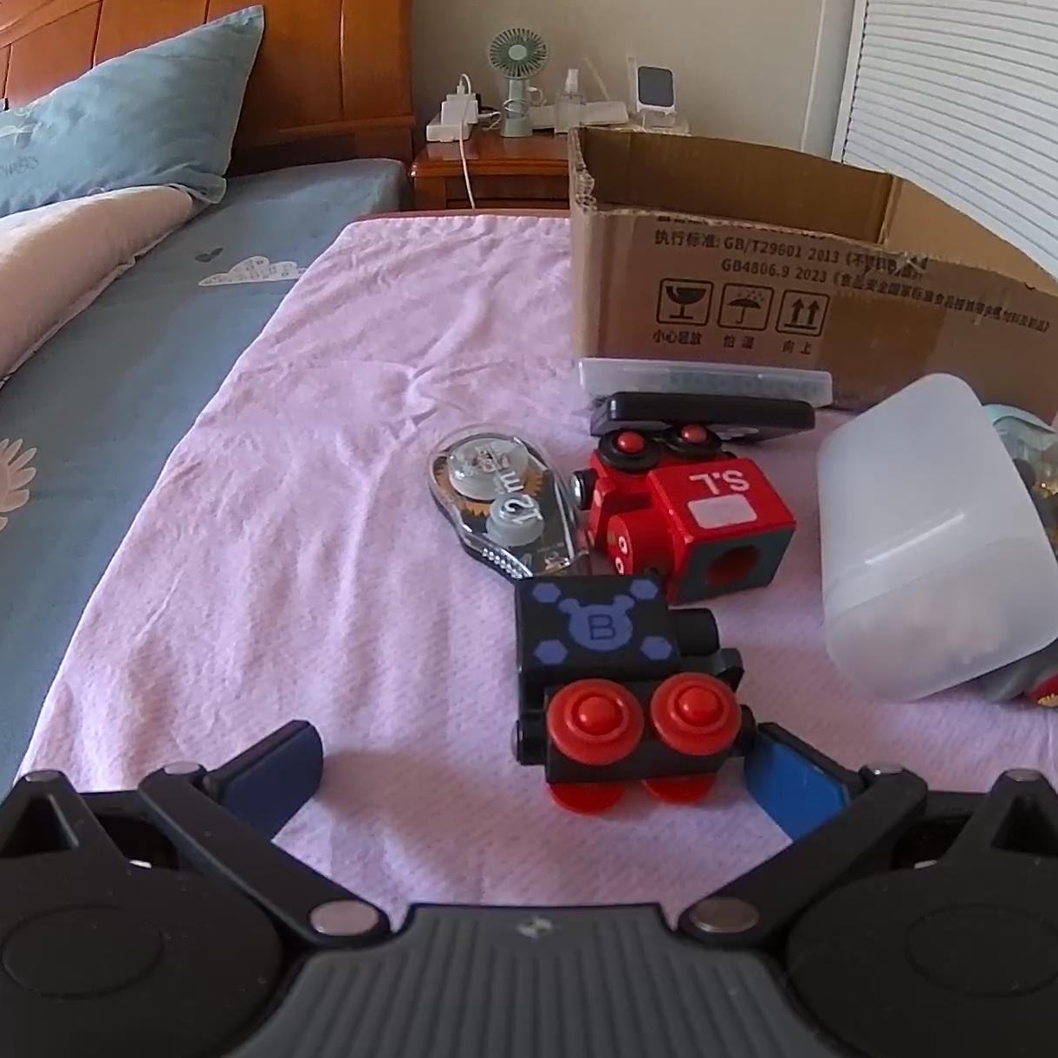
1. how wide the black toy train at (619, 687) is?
1.8 inches
